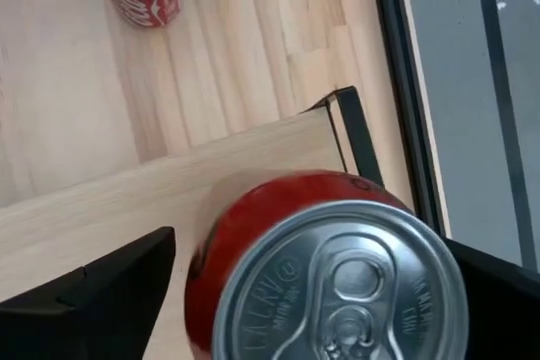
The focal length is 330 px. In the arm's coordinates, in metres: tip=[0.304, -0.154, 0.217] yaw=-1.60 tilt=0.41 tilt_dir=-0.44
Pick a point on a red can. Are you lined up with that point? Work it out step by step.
Red can: pixel (323, 270)
Going straight down, the gripper lands at: (291, 238)
Gap right in the image ≈ -0.003 m
Gap up in the image ≈ -0.001 m
Image right, in the arm's axes = (cos(yaw), sin(yaw)) = (cos(-1.60), sin(-1.60)) = (-0.029, -1.000)
Image up, in the arm's axes = (-sin(yaw), cos(yaw)) = (1.000, -0.029)
Move = gap right × image right + gap up × image up = -0.003 × (-0.029, -1.000) + (-0.001) × (1.000, -0.029) = (-0.001, 0.003) m
Goal = tip + move = (0.304, -0.154) + (-0.001, 0.003) = (0.303, -0.151) m
Length of the move = √((-0.001)² + 0.003²) = 0.003 m
Lined up (within 0.02 m)? 0.003 < 0.02, so yes
